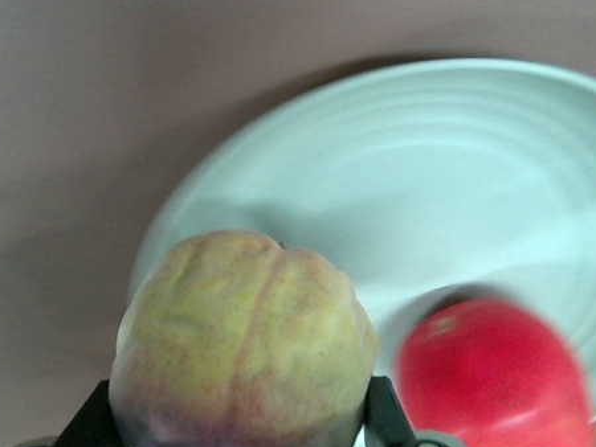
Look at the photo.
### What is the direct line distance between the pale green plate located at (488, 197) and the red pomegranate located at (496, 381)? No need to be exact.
7 centimetres

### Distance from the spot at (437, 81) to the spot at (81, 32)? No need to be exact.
12 centimetres

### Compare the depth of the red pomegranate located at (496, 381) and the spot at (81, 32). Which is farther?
the red pomegranate located at (496, 381)

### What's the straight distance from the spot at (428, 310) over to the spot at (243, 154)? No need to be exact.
12 centimetres

